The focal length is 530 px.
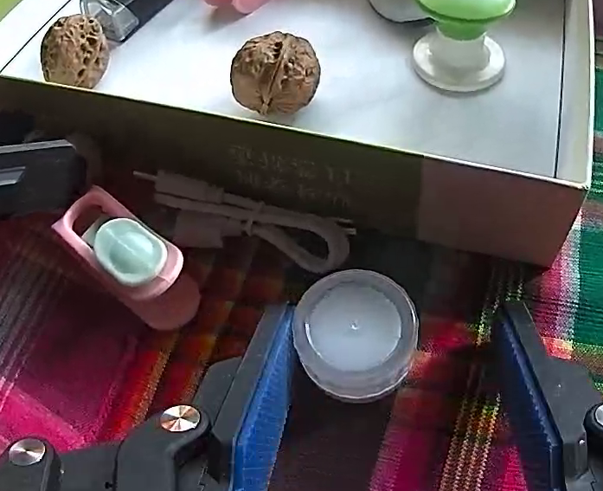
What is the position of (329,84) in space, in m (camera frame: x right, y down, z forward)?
(0.009, -0.055, 0.177)

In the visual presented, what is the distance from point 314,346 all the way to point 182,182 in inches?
2.40

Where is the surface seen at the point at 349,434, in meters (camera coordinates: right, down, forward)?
(0.010, 0.044, 0.118)

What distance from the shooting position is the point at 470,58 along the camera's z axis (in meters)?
0.163

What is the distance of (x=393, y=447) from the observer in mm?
115

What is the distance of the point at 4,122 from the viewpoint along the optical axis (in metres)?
0.157

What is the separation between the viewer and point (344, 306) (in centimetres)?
11.6

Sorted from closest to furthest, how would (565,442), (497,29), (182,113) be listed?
(565,442) → (182,113) → (497,29)

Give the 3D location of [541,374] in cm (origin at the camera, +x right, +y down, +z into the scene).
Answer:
(4.1, 2.4, 8.5)

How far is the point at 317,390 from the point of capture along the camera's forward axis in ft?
0.409

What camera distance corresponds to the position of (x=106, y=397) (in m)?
0.130

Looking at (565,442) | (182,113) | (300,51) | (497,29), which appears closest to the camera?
(565,442)

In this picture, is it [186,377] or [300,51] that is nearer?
[186,377]

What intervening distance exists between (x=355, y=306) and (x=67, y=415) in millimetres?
83

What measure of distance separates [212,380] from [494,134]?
114 mm

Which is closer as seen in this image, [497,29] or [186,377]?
[186,377]

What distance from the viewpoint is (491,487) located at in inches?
4.17

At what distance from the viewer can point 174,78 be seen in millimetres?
190

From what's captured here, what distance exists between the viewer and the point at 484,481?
0.107 metres

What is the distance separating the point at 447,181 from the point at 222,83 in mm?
103

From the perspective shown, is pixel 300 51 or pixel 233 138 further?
pixel 300 51

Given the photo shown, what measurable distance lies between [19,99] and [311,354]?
129 millimetres

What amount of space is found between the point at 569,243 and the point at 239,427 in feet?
0.337
